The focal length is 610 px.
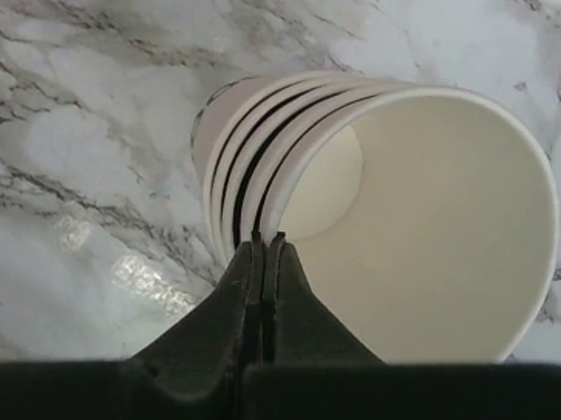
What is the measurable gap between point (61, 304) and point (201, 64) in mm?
162

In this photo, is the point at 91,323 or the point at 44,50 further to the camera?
the point at 91,323

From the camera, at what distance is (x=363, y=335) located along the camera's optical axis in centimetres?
19.5

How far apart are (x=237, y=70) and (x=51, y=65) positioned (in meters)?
0.098

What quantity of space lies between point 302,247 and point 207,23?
14.8 centimetres

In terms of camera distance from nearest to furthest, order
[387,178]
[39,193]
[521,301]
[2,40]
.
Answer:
[521,301]
[387,178]
[2,40]
[39,193]

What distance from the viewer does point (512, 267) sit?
0.180 m

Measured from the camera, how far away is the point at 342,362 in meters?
0.078

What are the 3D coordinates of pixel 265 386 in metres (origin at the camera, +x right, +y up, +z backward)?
(-0.001, -0.010, -0.034)

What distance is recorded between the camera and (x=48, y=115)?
326mm

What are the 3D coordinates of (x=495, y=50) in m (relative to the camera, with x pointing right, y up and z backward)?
(0.128, 0.095, -0.353)

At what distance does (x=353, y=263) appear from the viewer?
23.4 centimetres

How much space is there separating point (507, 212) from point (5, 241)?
27.5 centimetres

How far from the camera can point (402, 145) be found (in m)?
0.226

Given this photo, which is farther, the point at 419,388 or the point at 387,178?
the point at 387,178

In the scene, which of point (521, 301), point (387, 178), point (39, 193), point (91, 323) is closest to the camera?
point (521, 301)

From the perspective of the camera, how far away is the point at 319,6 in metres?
0.331

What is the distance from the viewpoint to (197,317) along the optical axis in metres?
0.097

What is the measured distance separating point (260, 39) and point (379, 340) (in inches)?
7.81

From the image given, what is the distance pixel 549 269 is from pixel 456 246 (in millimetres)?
39

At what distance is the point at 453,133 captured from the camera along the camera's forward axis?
0.190m

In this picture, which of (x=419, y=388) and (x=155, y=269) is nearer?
(x=419, y=388)

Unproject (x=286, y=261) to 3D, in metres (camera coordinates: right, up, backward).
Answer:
(0.001, -0.011, -0.127)
